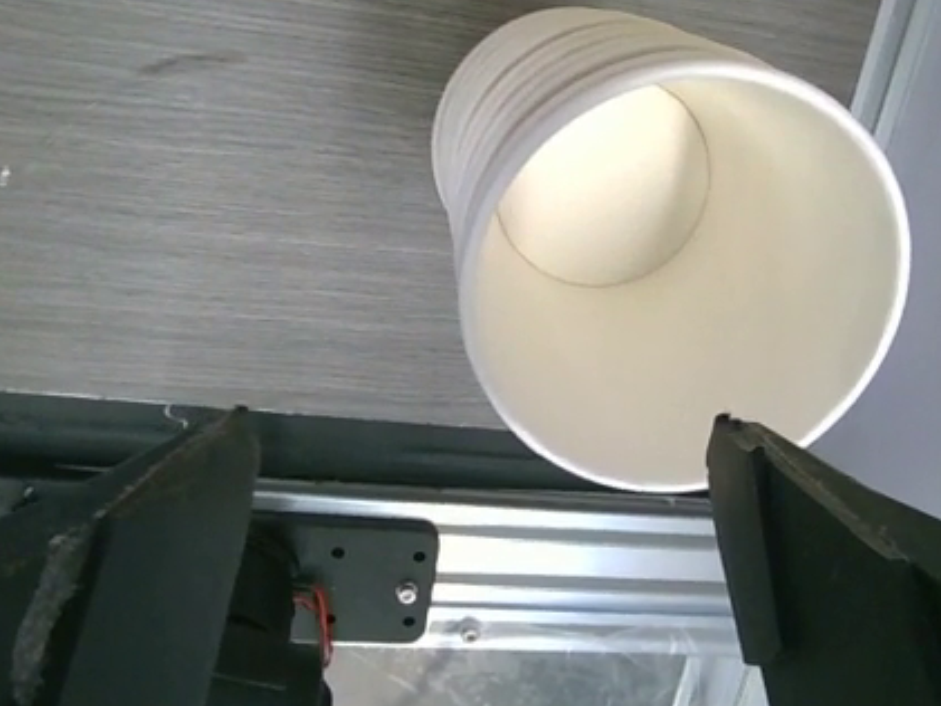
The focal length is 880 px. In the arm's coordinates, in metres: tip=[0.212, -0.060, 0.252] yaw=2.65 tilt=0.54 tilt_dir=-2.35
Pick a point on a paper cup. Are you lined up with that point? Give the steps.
Paper cup: at (680, 224)
Spot straight below the gripper: (470, 381)
Offset right in the picture: about 0.072 m
Offset up in the picture: about 0.008 m
Picture right, in the arm's axes = (cos(yaw), sin(yaw)) = (cos(2.65), sin(2.65)) = (-0.882, 0.472)
Picture up, in the arm's axes = (-sin(yaw), cos(yaw)) = (-0.472, -0.882)
Move = offset right * picture right + offset up * picture up = 0.072 * (-0.882, 0.472) + 0.008 * (-0.472, -0.882) = (-0.067, 0.027) m
Goal = tip + move = (0.212, -0.060) + (-0.067, 0.027) = (0.145, -0.033) m
Distance to move = sqrt((-0.067)^2 + 0.027^2) = 0.072 m
Lined up (within 0.02 m)? 0.072 >= 0.02, so no
